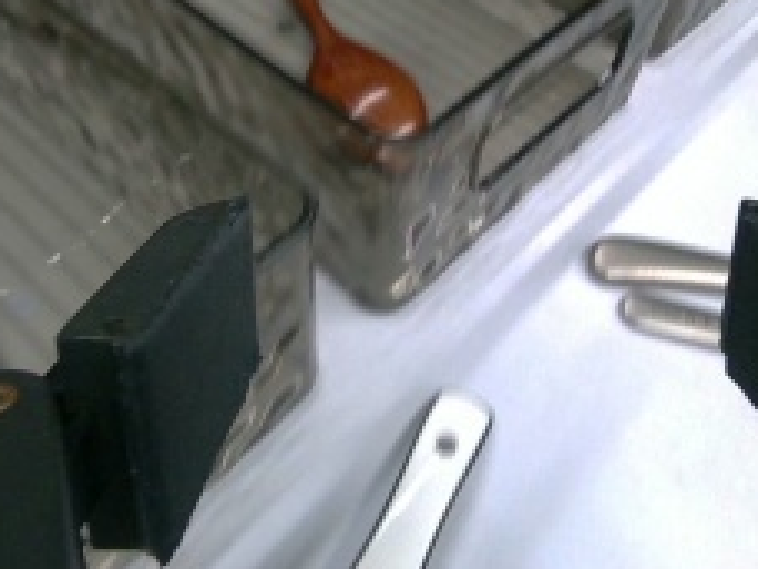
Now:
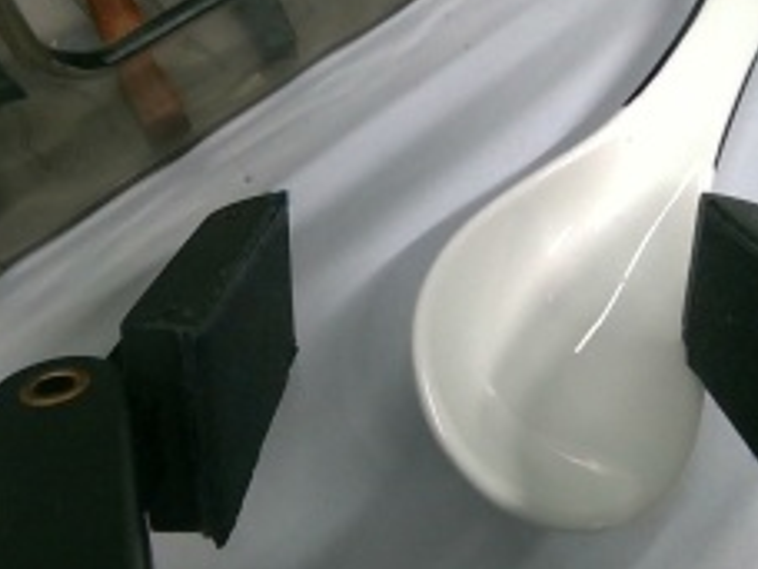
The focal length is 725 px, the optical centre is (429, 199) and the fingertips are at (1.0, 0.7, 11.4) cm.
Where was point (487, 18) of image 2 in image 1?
[242, 517]
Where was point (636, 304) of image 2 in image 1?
out of view
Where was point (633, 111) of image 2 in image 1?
out of view
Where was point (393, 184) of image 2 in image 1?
out of view
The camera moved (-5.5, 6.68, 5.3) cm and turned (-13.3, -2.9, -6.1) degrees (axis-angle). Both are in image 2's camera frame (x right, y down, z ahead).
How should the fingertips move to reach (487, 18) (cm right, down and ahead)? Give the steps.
Match in image 1: (242, 517)
Lens distortion: small
Without the rotation = (242, 517) rotated by (13.3, 2.9, 6.1) degrees = (270, 312)
Shift in y = 312 - 18 = 294 px
Pixels from centre = 312 - 199 = 113 px
Depth = (focal length * move down - pixels from centre * move ahead) / shift = (725 * 6.68 - 113 * 5.3) / 294 = (4843 - 598.9) / 294 = 4244.1 / 294 = 14.4 cm
Right of the camera = (x - centre x) * depth / focal length = (487 - 429) * 14.4 / 725 = 1.2 cm
Down from the camera = (y - centre y) * depth / focal length = (18 - 199) * 14.4 / 725 = -3.6 cm
From the fingertips = (right, down, depth) - fingertips = (1.2, -3.6, 14.4) - (1.0, 0.7, 11.4) = (0.2, -4.3, 3.0) cm
Between the fingers? no
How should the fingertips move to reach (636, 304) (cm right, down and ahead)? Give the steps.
Match in image 1: out of view, so can't triangulate
Depth by eye ~ 10.9 cm
Right of the camera = (x - centre x) * depth / focal length = (636 - 429) * 10.9 / 725 = 3.1 cm
Down from the camera = (y - centre y) * depth / focal length = (304 - 199) * 10.9 / 725 = 1.6 cm
From the fingertips = (right, down, depth) - fingertips = (3.1, 1.6, 10.9) - (1.0, 0.7, 11.4) = (2.1, 0.9, -0.5) cm
Between the fingers? maybe
